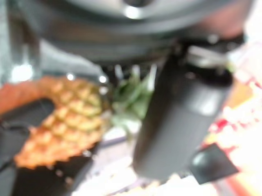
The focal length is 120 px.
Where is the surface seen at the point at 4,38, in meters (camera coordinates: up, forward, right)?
(0.077, 0.144, -0.158)

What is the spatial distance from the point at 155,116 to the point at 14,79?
242 millimetres

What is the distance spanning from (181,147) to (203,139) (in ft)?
0.04

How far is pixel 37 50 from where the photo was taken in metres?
0.17

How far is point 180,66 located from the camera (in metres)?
0.06

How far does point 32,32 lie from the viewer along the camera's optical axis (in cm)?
15.3

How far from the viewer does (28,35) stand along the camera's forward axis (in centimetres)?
15.4

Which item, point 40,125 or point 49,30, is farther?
point 40,125

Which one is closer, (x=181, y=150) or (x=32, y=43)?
(x=181, y=150)

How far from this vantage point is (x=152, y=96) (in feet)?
0.22

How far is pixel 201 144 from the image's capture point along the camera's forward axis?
70 mm

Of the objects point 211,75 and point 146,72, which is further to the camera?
point 146,72

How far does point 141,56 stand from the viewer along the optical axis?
70mm

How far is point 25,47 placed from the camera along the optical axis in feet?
0.54

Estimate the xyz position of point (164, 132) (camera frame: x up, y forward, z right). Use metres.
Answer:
(-0.015, 0.062, 0.014)

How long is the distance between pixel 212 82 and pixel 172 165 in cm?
5.3

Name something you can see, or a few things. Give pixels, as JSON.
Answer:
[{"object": "orange scales", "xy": [65, 122]}]

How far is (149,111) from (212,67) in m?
0.04
